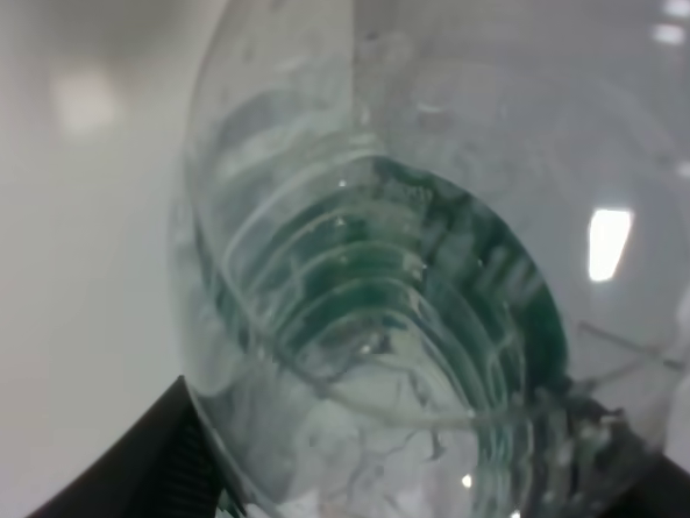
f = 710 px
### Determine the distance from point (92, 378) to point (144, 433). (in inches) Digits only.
3.8

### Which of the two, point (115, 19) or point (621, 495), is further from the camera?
point (115, 19)

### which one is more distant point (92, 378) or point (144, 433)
point (92, 378)

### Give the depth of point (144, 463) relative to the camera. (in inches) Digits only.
4.1

